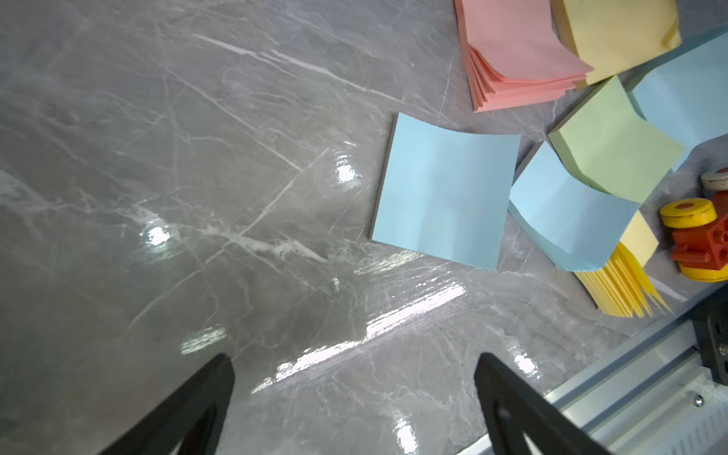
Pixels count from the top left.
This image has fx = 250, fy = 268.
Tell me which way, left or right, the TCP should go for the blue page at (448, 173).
right
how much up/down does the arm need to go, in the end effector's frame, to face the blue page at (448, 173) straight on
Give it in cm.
up 4.1 cm
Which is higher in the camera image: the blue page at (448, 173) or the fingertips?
the blue page at (448, 173)
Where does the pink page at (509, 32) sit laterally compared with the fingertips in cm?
right 10.9 cm
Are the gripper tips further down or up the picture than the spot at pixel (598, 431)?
up
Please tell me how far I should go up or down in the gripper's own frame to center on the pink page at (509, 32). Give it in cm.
up 12.0 cm
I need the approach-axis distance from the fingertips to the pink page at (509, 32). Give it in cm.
15.6 cm
